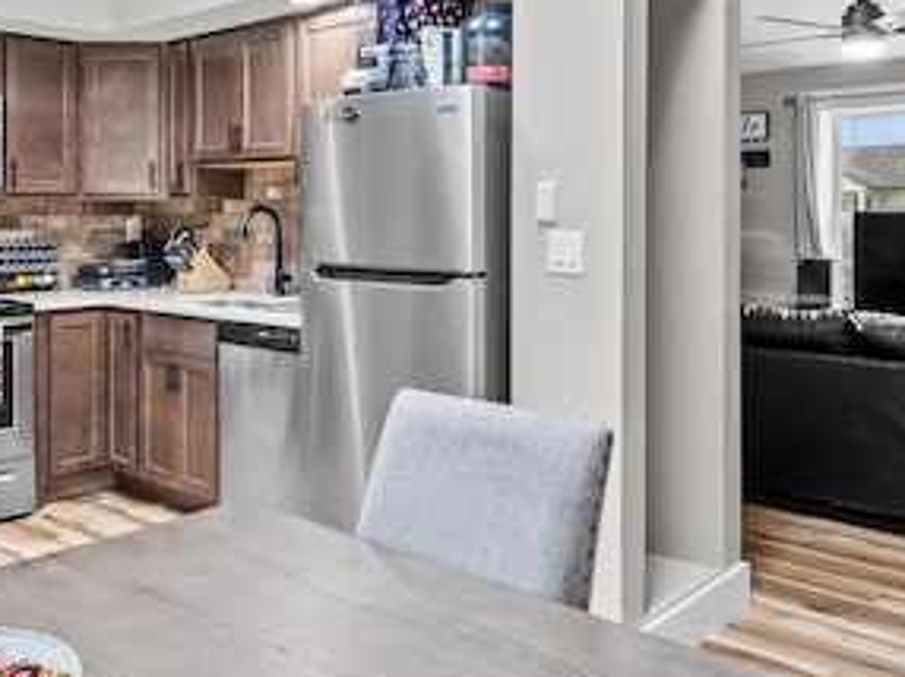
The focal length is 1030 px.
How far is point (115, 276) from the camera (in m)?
4.918
